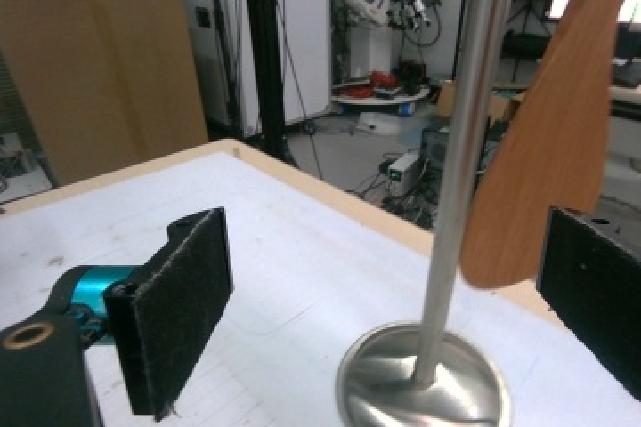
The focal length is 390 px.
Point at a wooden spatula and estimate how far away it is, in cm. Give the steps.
Pixel: (543, 173)
Edge pixels: (491, 288), (615, 37)
Span in the image = sqrt((615 - 491)^2 + (288 - 37)^2) = 280 px
Actual span: about 11.3 cm
Distance = focal length * actual span / span in the image = 390 * 11.3 / 280 = 15.7 cm
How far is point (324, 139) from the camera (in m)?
2.710
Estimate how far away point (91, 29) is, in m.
1.654
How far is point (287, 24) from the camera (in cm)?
234.1
